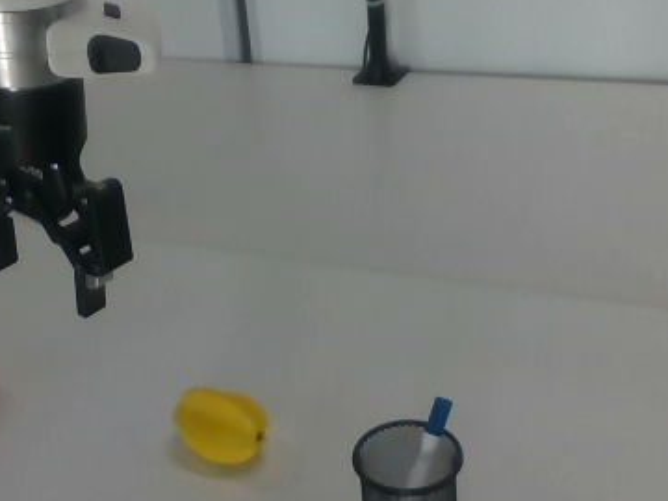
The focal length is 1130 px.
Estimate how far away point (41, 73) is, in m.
0.670
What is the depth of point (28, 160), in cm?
70.5
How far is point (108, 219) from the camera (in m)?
0.721
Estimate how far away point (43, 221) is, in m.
0.739
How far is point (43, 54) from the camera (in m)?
0.665
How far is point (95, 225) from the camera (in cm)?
71.2
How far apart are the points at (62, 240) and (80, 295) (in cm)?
4.5
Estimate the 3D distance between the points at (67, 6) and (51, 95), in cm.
5.7
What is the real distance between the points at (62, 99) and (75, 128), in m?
0.026
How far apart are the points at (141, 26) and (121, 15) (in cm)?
1.6
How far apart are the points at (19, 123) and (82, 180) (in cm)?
5.7
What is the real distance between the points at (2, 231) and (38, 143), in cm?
12.7
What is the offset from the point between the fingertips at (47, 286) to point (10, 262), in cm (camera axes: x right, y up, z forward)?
-3.1, 1.8, 2.5
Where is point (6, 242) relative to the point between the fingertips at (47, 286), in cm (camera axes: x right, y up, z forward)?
-3.2, 3.3, 1.4
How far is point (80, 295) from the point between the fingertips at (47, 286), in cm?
5.2
